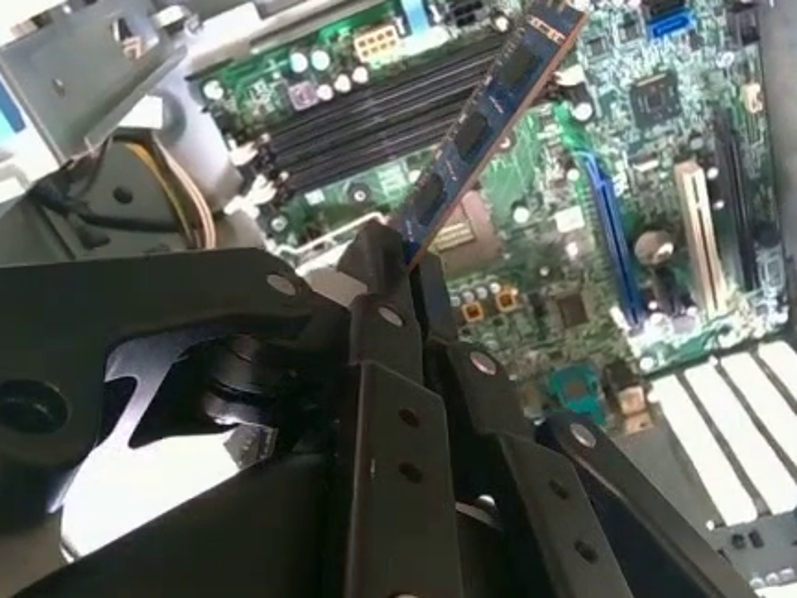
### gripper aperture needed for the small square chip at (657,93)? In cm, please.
2.2

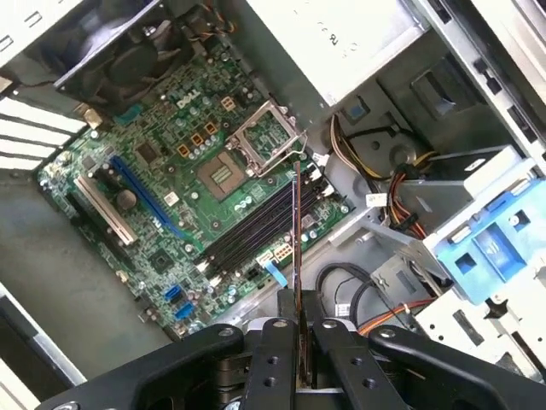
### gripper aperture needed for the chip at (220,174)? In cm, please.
3.9

